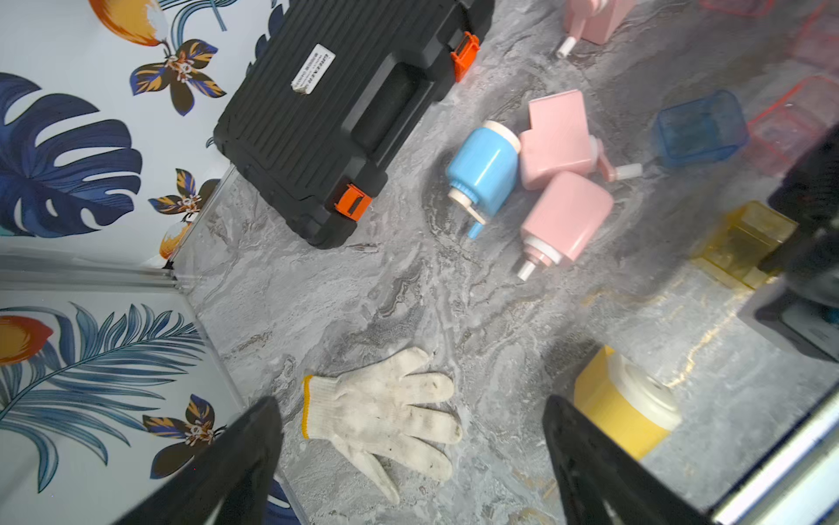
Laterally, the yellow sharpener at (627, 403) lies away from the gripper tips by 15.7 cm right.
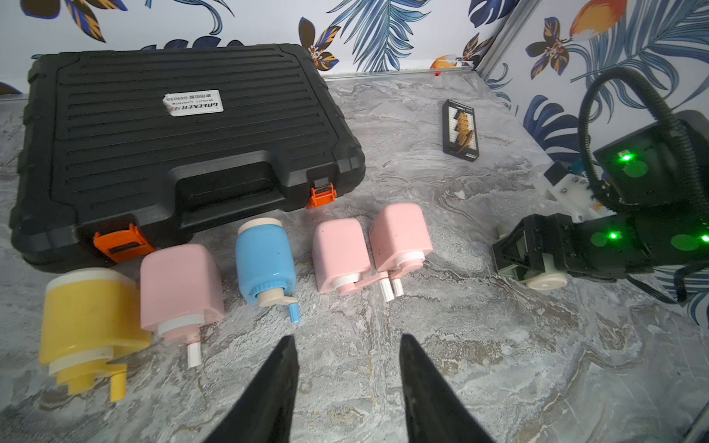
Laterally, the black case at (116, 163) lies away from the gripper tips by 24.5 cm left.
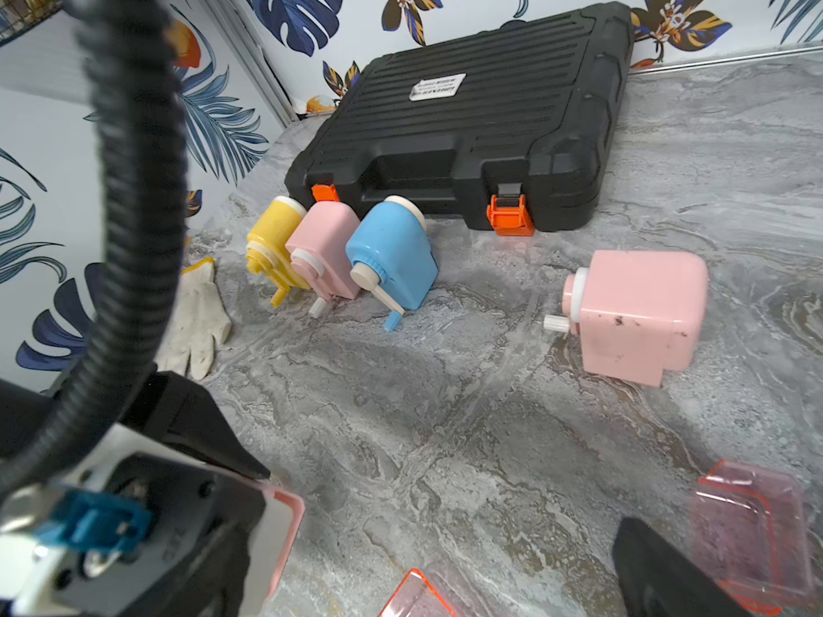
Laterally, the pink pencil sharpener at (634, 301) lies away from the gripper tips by 11.4 cm right.
